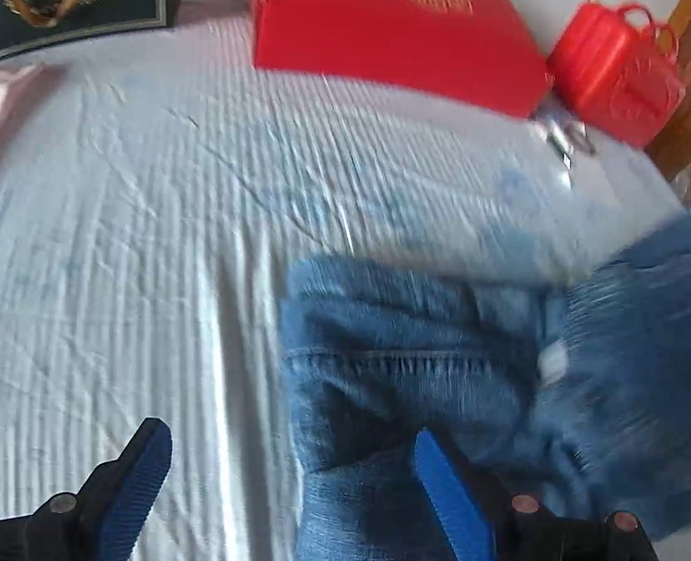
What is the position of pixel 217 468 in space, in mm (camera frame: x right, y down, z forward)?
(-64, 97, 176)

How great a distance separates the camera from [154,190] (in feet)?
0.821

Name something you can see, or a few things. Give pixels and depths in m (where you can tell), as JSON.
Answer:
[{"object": "pale striped bedsheet", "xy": [70, 275], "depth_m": 0.199}, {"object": "red case", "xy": [619, 74]}, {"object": "red flat box", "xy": [392, 23], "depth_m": 0.358}]

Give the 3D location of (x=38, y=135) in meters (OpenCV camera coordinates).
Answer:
(-0.259, -0.138, 0.244)

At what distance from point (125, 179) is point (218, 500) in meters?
0.228

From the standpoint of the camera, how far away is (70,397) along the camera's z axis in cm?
16.7

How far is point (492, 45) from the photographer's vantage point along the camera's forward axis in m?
0.387

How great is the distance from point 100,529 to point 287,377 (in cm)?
15.8

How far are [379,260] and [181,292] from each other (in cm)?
13.7

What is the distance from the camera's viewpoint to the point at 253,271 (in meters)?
0.241

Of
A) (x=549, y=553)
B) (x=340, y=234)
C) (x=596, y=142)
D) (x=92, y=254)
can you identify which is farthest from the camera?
(x=596, y=142)

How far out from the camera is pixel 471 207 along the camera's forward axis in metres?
0.341

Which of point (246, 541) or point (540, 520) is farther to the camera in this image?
point (246, 541)

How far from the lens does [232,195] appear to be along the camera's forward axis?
26.7cm

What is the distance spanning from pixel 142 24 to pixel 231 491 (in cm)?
51.5

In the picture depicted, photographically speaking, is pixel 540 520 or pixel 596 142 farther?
pixel 596 142

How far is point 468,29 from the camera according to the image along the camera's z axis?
38.0 cm

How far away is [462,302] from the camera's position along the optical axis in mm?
258
